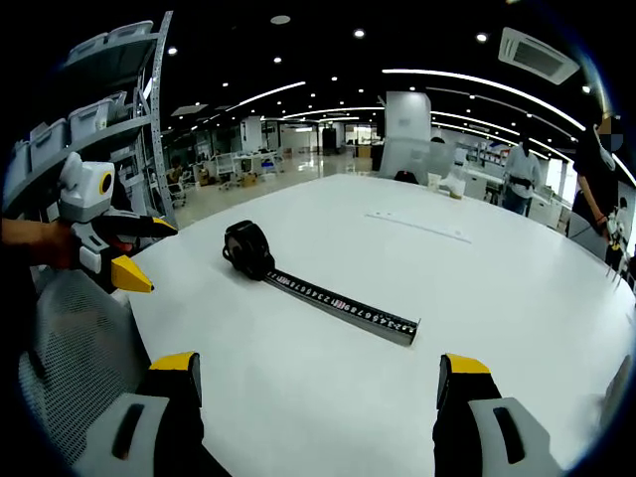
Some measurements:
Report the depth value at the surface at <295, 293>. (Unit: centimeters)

29.3 cm.

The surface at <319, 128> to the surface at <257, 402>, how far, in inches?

228.2 in.

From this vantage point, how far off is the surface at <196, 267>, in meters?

0.361 m.

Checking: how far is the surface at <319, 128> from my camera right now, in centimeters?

483.4 cm.

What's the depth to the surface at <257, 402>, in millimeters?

157 mm.

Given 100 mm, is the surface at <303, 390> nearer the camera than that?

Nope.

